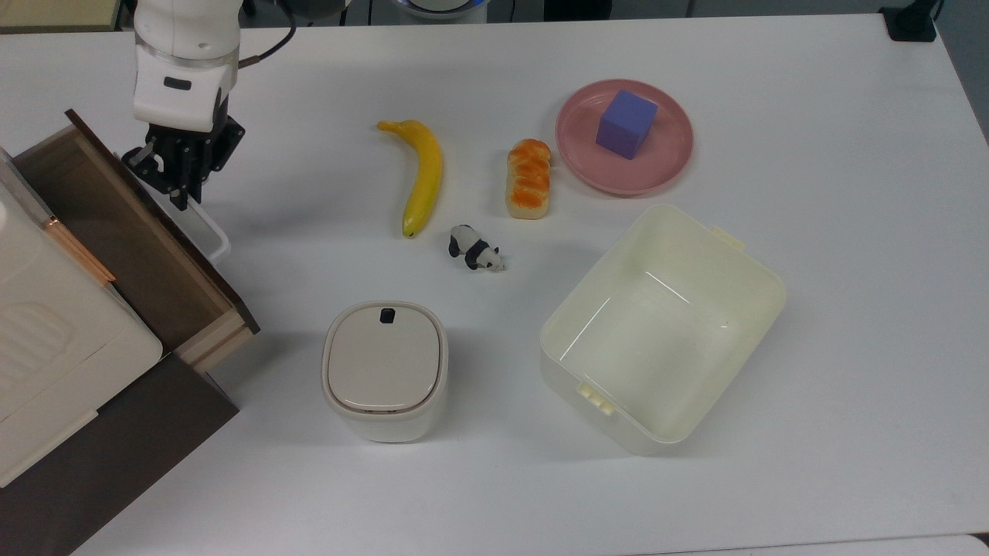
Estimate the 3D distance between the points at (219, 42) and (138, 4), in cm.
6.7
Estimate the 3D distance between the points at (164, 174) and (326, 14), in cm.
24.9
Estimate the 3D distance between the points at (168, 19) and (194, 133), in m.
0.127
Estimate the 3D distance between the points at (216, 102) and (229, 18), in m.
0.072
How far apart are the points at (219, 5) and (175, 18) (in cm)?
3.6
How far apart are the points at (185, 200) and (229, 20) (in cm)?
25.4
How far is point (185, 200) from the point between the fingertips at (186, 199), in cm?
1.9
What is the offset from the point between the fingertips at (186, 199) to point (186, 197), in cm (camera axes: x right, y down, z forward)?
1.0, 0.0, -2.2
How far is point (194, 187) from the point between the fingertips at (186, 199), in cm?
2.5
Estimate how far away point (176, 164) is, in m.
0.711
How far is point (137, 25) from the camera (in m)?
0.582
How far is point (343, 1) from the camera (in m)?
0.644
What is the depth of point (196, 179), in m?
0.761
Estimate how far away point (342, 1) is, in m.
0.644
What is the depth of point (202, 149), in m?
0.719
